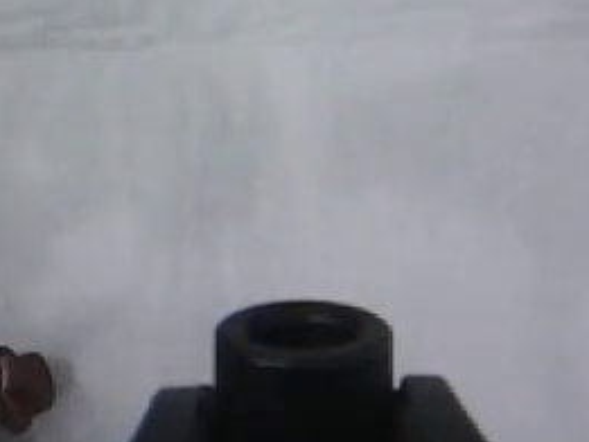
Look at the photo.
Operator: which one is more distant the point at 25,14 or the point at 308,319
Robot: the point at 25,14
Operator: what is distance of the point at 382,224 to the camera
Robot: 269 millimeters
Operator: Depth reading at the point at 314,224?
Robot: 270 millimeters
